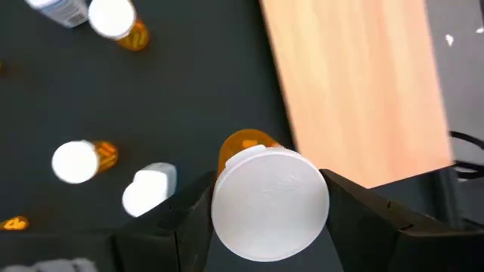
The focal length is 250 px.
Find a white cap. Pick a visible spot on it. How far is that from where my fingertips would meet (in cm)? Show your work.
Where the fingertips would meet: at (266, 179), depth ≈ 10.9 cm
White cap: at (74, 158), depth ≈ 25.9 cm
Ahead = object depth − fingertip depth = 25.9 − 10.9 = 15.0 cm
Right of the fingertips ≈ -19.1 cm
Down from the fingertips ≈ 0.4 cm
Straight-line distance = √(ahead² + right² + down²) = √(15.0² + (-19.1)² + 0.4²) = 24.3 cm
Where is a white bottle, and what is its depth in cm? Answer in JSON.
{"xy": [66, 11], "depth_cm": 27.9}
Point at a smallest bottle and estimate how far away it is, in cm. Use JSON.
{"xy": [115, 22], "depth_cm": 25.5}
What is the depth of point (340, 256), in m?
0.085
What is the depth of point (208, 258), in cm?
34.5
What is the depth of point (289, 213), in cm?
9.2
